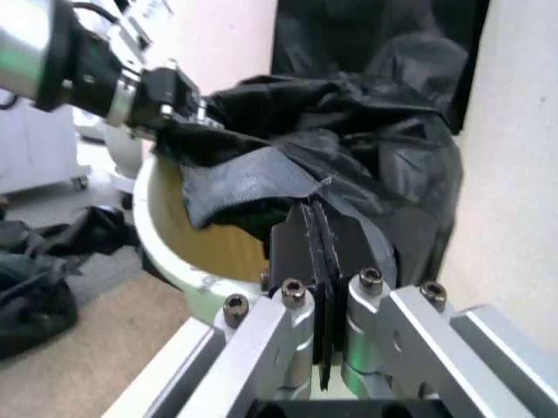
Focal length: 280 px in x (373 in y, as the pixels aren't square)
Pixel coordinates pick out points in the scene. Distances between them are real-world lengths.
Point (x=480, y=185) from point (x=495, y=128), distance?
Answer: 6.0 centimeters
Given 90 centimeters, is point (x=437, y=58) nearer the camera than that? (Y/N)
Answer: Y
What depth does the camera see point (x=537, y=304) at?
Answer: 39.3 centimeters
Can you tell if point (x=323, y=37) is closer to the camera than point (x=495, y=128)? (Y/N)
Answer: N
Depth estimate for point (x=508, y=171), please.
Answer: 38.2 centimeters
How far off is point (x=508, y=171) from point (x=323, y=37)?
Answer: 30.1 centimeters
